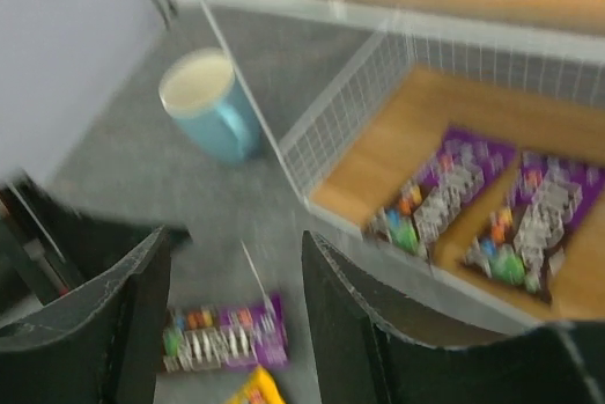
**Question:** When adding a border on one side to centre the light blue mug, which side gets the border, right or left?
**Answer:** Left.

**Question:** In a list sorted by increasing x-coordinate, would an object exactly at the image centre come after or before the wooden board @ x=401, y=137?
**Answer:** Before.

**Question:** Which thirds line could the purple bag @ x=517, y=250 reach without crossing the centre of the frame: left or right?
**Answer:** Right.

